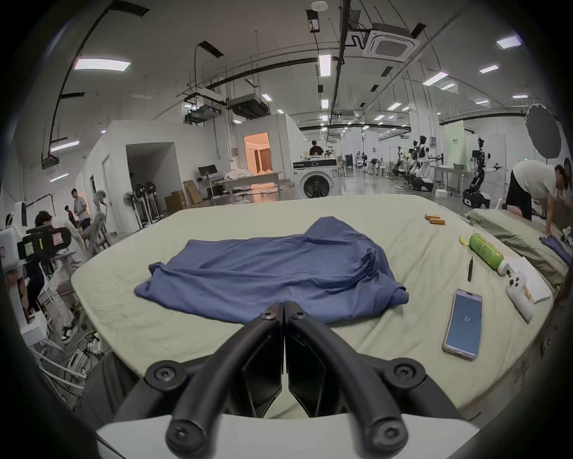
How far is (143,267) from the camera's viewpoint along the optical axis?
478mm

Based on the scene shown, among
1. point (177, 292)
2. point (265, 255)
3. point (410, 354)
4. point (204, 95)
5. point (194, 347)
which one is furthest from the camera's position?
point (204, 95)

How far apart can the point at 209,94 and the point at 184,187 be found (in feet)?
10.547

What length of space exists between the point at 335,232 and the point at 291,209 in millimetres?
433

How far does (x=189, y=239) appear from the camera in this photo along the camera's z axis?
0.688 metres

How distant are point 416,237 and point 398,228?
94 mm

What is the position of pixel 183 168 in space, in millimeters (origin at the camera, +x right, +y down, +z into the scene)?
(-3627, -2134, 5007)

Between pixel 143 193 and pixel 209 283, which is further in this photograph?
pixel 143 193

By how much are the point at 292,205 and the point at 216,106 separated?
7117mm

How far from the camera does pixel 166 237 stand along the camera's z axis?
75.6cm

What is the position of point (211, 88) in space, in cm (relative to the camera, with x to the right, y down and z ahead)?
(-227.0, -425.1, 361.1)

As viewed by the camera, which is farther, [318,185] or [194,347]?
[318,185]

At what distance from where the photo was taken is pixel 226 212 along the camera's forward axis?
1.054 meters

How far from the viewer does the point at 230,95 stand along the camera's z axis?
5.470 meters

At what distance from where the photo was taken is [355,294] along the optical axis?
286mm

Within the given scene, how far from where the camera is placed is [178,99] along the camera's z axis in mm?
5157

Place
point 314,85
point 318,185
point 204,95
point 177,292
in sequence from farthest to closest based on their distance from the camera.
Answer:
point 314,85 > point 204,95 > point 318,185 > point 177,292

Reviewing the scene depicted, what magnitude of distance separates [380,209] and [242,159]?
24.267ft

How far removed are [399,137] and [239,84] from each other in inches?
316.21

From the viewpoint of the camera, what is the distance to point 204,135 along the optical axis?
5.789 m

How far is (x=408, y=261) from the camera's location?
1.172ft

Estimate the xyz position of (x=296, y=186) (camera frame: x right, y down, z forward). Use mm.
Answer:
(128, -588, 2259)

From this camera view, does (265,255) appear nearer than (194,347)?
No
